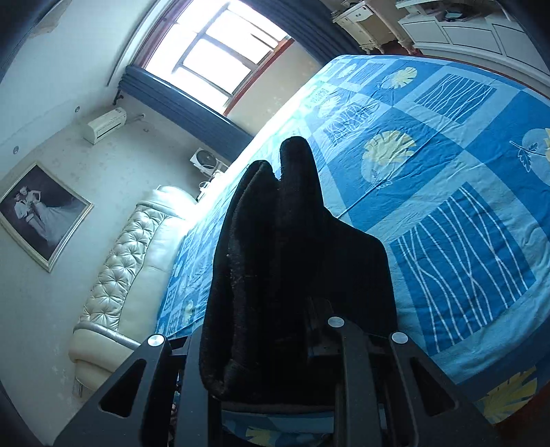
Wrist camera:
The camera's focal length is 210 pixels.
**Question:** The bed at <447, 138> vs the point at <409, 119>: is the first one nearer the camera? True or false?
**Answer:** true

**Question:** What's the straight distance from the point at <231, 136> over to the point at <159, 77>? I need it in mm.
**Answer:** Best guess: 1611 millimeters.

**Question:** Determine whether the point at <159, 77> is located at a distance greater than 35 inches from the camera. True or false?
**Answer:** true

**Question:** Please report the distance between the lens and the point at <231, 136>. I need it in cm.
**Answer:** The depth is 282.9 centimeters.

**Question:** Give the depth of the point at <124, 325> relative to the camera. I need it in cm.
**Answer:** Its depth is about 101.4 centimeters.

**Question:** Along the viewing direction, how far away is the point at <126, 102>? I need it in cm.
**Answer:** The depth is 227.9 centimeters.

